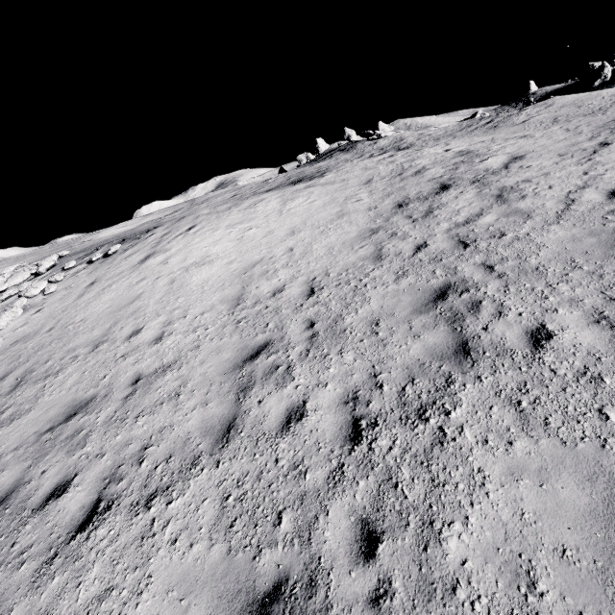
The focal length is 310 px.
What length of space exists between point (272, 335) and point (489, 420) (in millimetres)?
4370

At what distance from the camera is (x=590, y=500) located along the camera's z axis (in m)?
3.08

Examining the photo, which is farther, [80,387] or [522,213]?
[522,213]

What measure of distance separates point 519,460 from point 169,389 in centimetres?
600

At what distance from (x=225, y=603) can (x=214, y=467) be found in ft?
5.36

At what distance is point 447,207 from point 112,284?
12209 millimetres

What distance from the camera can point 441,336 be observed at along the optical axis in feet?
18.0

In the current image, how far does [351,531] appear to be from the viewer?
3471mm

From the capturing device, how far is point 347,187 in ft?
48.6

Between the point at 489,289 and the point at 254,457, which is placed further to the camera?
the point at 489,289

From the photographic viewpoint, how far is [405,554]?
10.4ft

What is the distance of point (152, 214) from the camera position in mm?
32000

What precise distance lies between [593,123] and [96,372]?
2361 centimetres

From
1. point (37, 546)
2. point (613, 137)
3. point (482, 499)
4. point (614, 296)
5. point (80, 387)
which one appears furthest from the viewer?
point (613, 137)

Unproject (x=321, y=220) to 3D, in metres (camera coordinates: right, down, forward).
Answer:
(0.54, -3.36, 11.88)

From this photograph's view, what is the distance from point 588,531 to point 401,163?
1878 centimetres

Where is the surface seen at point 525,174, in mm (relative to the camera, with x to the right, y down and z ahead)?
(7803, -4771, 11023)

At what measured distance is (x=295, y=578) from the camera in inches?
129

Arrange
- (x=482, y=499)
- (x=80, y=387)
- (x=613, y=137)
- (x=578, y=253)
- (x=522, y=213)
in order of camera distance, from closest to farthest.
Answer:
1. (x=482, y=499)
2. (x=578, y=253)
3. (x=80, y=387)
4. (x=522, y=213)
5. (x=613, y=137)

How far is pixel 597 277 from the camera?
5629 millimetres

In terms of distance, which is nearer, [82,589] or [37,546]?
[82,589]

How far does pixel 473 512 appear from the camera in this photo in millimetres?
3283

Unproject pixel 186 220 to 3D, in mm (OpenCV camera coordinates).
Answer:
(-5794, -4178, 14773)
